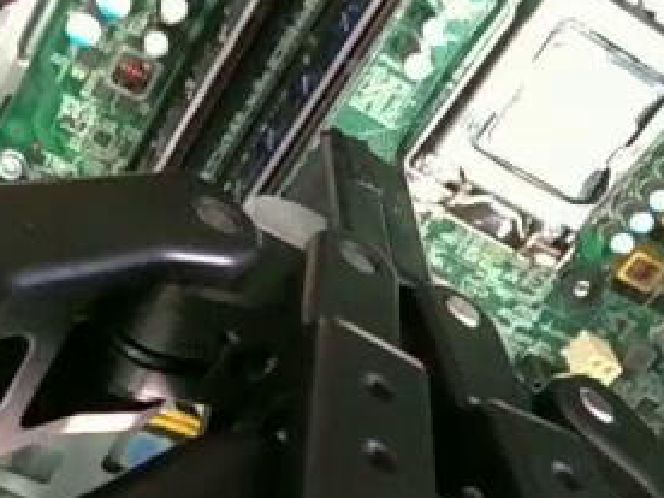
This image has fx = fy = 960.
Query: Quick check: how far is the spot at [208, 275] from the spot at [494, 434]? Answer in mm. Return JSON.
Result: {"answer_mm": 37}
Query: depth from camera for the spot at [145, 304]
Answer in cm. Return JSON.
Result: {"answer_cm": 10.9}
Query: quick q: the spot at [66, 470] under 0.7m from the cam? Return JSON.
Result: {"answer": true}
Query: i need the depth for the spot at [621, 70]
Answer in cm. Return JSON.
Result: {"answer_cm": 23.1}
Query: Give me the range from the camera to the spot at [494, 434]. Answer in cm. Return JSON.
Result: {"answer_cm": 10.1}
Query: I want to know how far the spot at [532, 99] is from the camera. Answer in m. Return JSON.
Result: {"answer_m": 0.232}
